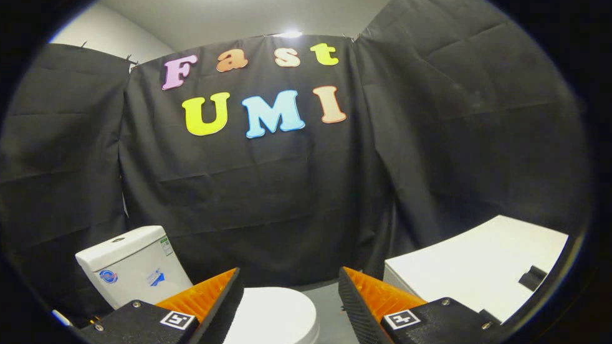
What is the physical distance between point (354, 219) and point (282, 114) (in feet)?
2.815

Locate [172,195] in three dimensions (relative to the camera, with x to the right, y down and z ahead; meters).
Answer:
(-0.815, 0.155, 1.049)

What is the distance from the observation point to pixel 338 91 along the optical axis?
126.0cm

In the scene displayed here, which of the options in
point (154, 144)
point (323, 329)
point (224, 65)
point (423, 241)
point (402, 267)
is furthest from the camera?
point (224, 65)

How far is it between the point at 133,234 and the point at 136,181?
0.762m

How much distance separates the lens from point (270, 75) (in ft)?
4.110

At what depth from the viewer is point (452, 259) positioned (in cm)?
30.2

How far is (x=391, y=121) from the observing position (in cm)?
103.8

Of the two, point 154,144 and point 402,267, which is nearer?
point 402,267

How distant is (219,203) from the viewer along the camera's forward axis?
108.9 centimetres

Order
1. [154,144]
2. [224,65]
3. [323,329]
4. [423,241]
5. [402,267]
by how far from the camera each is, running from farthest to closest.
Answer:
[224,65]
[154,144]
[423,241]
[323,329]
[402,267]

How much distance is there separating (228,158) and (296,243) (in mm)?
697

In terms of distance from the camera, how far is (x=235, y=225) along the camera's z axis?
1082 mm

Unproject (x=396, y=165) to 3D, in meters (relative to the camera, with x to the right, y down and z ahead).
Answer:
(0.472, -0.045, 0.992)

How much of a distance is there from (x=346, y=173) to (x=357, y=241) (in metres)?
0.487

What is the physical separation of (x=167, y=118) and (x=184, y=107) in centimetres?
13.7

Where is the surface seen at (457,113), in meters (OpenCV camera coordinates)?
(0.637, -0.295, 0.654)

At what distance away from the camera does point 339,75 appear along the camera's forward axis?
1275 mm

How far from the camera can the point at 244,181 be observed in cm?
112.4

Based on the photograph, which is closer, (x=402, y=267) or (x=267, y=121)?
(x=402, y=267)

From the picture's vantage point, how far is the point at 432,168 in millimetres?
817

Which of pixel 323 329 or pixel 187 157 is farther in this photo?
pixel 187 157

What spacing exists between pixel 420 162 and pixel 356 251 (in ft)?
2.363
